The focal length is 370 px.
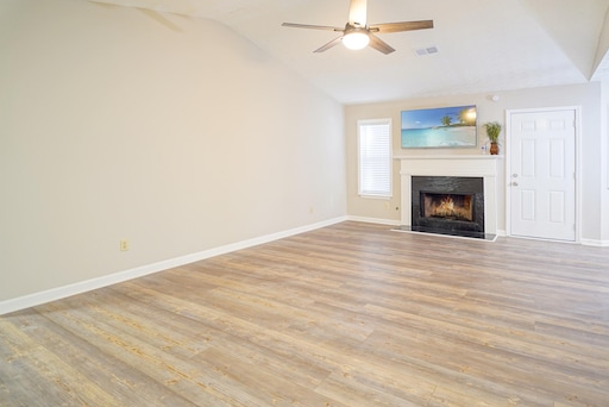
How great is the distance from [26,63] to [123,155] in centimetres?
114

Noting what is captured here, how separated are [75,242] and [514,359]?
160 inches

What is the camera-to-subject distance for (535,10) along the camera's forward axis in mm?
4072

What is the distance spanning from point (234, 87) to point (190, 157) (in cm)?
132

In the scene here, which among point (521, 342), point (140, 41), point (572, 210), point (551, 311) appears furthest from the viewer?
point (572, 210)

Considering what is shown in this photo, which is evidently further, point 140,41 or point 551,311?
point 140,41

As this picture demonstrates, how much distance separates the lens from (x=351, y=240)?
6127mm

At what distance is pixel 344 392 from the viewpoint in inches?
80.6

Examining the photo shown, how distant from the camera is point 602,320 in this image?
2802 millimetres

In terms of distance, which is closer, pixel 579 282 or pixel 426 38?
pixel 579 282

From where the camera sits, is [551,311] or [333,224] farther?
[333,224]

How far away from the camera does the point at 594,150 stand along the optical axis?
543cm

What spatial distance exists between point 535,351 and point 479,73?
4.61 meters

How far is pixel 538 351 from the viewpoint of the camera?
2.38 m

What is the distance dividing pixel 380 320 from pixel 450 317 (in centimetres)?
59

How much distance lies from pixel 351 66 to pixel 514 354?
16.5ft

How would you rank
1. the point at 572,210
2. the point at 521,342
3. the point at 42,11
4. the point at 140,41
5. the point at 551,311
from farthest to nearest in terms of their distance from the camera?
the point at 572,210, the point at 140,41, the point at 42,11, the point at 551,311, the point at 521,342

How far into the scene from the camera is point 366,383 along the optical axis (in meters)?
2.11

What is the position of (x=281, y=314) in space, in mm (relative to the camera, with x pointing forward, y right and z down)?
(3184, -194, 957)

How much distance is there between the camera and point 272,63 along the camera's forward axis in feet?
20.4

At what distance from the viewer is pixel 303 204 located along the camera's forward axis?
7.02 metres

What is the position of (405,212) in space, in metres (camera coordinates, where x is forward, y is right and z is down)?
(7.35, 2.02, 0.18)

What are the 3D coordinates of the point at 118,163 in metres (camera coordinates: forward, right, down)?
(4.27, -2.04, -0.43)
